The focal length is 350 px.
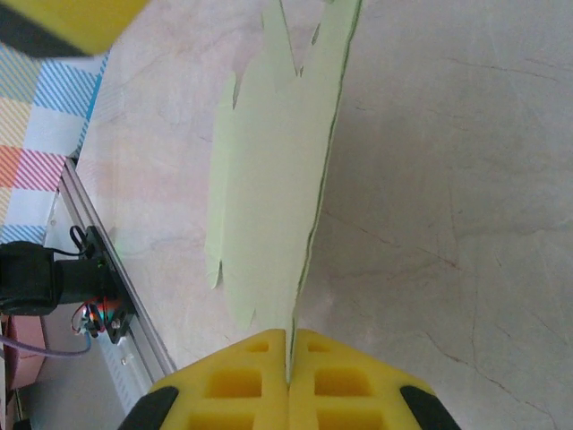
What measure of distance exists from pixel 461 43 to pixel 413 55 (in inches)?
1.18

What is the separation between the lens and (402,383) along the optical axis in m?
0.064

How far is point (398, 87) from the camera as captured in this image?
9.34 inches

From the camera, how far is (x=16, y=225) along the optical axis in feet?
2.359

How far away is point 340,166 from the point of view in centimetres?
26.4

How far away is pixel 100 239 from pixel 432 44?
52.3cm

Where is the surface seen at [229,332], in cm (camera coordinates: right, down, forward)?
(-5.0, 11.1, 33.5)

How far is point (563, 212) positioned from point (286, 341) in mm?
169

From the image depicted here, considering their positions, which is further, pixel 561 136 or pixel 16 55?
pixel 16 55

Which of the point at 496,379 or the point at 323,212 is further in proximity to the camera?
the point at 323,212

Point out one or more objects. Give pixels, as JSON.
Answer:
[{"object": "sheet", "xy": [269, 179]}]

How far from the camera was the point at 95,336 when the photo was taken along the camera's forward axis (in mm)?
533

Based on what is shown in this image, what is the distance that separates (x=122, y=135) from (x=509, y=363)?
1.774 feet

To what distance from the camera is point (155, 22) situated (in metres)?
0.485

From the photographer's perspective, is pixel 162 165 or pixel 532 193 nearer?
pixel 532 193

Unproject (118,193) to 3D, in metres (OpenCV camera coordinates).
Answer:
(-0.245, -0.033, 0.524)

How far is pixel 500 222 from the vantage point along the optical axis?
19.2 centimetres

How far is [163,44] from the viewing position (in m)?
0.465
